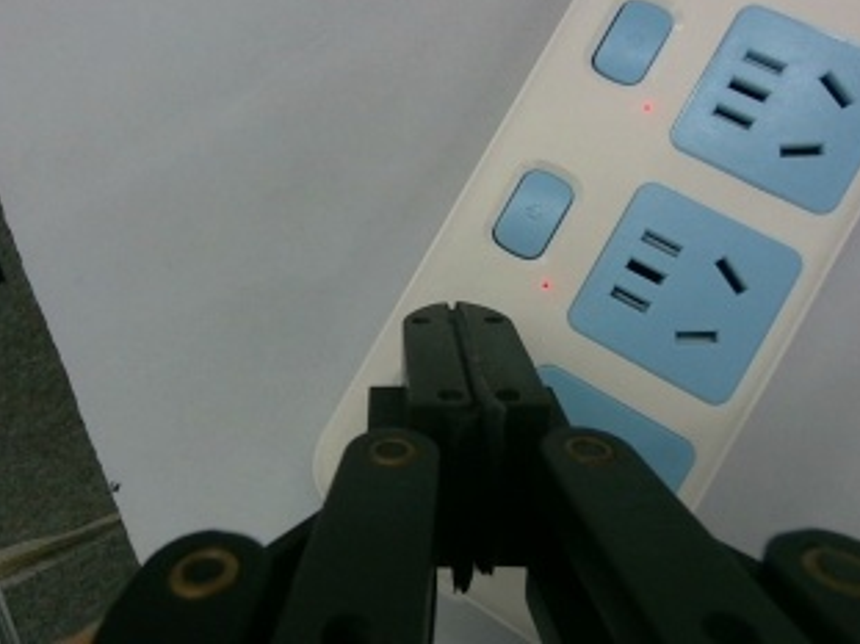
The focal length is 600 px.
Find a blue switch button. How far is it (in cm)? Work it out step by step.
Position in the image: (642, 26)
Opposite edges: (609, 28), (654, 54)
Span in the image = √((654 - 609)² + (54 - 28)²) = 52 px
Actual span ≈ 1.1 cm
Distance from the camera = focal length × actual span / span in the image = 600 × 1.1 / 52 = 12.7 cm
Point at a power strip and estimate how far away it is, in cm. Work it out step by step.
Position in the image: (670, 189)
Opposite edges: (493, 143), (801, 317)
Span in the image = √((801 - 493)² + (317 - 143)²) = 354 px
Actual span ≈ 6.9 cm
Distance from the camera = focal length × actual span / span in the image = 600 × 6.9 / 354 = 11.7 cm
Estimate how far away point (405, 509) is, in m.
0.06
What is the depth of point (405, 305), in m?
0.12
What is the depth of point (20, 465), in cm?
93.8
